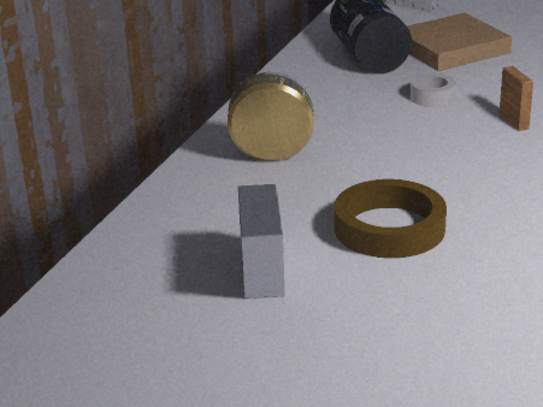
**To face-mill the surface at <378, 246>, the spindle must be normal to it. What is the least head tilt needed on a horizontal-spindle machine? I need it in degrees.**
0 deg

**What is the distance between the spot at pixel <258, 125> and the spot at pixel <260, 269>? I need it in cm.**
24.1 centimeters

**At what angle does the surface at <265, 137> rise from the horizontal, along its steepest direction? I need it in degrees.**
90 deg

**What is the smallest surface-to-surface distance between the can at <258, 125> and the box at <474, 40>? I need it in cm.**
24.2 centimeters

